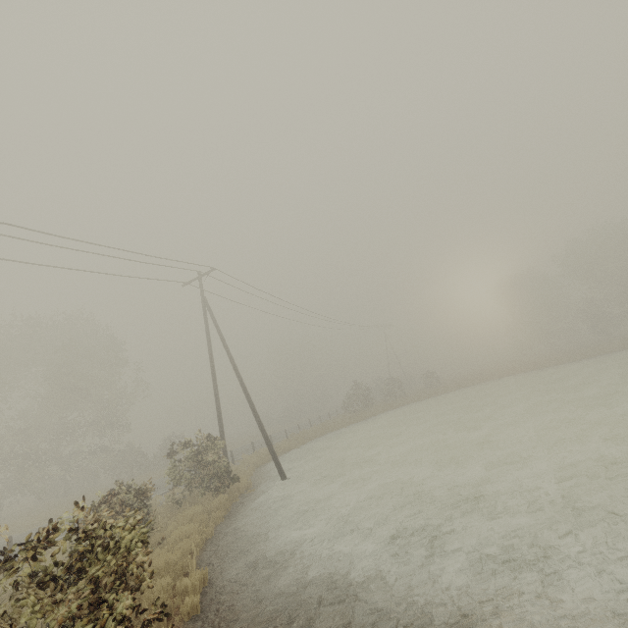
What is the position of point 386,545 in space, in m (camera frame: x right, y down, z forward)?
(1.55, 4.97, 6.75)

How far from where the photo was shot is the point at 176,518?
11.4m

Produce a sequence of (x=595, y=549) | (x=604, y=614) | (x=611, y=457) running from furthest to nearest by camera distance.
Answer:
(x=611, y=457), (x=595, y=549), (x=604, y=614)

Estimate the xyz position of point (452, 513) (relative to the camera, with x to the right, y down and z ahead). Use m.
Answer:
(3.30, 4.74, 7.45)

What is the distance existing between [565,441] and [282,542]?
32.1ft

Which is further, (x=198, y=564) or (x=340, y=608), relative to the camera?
(x=198, y=564)

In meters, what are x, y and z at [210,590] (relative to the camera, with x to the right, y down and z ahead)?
(-2.21, 5.89, 6.70)

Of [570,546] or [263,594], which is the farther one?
[263,594]

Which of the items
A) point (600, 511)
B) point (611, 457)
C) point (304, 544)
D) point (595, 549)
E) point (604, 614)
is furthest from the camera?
point (611, 457)

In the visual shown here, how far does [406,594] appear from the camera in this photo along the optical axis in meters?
5.04

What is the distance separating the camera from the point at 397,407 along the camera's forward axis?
33.7 metres

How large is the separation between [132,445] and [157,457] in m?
3.01

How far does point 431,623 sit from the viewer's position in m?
4.32

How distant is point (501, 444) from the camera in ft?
39.3

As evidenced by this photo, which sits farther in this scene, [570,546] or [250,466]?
[250,466]

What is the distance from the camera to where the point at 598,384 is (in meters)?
18.4

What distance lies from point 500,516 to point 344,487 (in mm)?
6091

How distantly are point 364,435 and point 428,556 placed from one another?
57.0ft

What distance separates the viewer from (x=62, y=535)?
570 inches
